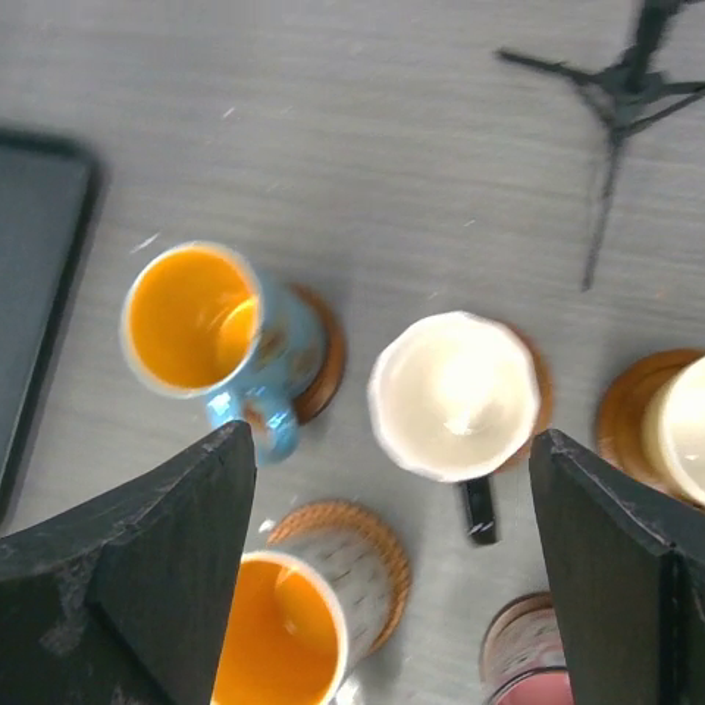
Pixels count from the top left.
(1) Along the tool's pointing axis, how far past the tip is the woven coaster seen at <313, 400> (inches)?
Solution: 7.3in
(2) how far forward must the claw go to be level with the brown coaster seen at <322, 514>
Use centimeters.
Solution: 12.0cm
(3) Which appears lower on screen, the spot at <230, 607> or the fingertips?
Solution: the spot at <230, 607>
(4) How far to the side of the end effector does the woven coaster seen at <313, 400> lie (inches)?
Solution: left 2.4in
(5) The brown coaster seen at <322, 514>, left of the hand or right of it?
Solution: left
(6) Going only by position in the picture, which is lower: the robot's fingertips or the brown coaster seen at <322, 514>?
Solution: the brown coaster seen at <322, 514>
